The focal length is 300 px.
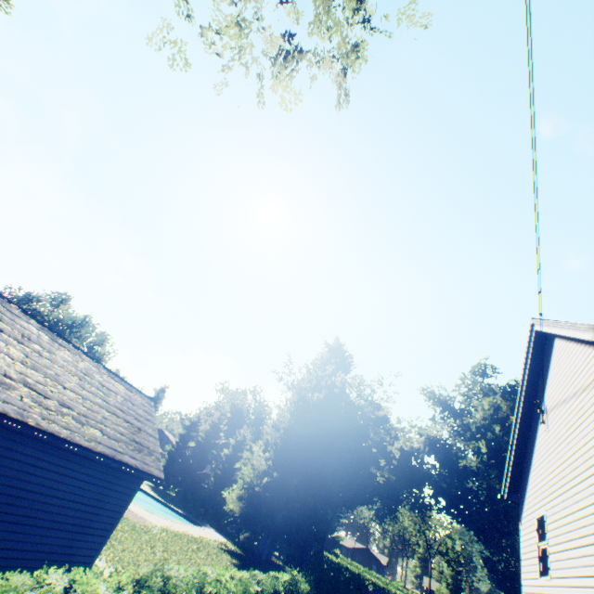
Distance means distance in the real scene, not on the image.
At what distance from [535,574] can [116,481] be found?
42.3 feet

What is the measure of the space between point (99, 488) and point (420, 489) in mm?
51891

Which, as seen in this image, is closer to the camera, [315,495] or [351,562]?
[315,495]

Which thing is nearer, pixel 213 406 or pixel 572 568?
pixel 572 568

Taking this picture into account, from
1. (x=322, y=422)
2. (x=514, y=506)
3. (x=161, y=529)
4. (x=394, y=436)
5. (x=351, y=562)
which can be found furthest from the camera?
(x=351, y=562)

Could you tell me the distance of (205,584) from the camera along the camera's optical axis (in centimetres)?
889

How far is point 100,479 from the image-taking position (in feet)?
29.6

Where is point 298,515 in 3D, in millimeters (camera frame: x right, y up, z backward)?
(133, -20836, -28312)

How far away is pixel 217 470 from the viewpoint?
143ft

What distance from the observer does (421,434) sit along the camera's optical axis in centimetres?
4703

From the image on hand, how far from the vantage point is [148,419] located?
39.8 ft

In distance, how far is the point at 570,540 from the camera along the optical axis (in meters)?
6.80

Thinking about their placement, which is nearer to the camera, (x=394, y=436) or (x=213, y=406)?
(x=394, y=436)

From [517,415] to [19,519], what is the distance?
15.3 meters

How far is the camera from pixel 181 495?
143 feet

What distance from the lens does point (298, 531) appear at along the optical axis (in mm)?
27516

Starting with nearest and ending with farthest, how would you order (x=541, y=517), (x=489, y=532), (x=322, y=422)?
(x=541, y=517) → (x=322, y=422) → (x=489, y=532)

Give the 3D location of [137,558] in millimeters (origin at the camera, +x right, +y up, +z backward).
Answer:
(-7491, -12295, -13977)

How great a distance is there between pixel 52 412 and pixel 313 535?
31.9m

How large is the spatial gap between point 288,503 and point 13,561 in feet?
84.7

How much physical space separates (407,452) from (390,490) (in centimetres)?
1283

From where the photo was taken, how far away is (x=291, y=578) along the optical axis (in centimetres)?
1641

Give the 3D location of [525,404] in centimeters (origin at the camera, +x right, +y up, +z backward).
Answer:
(817, -383, -1060)
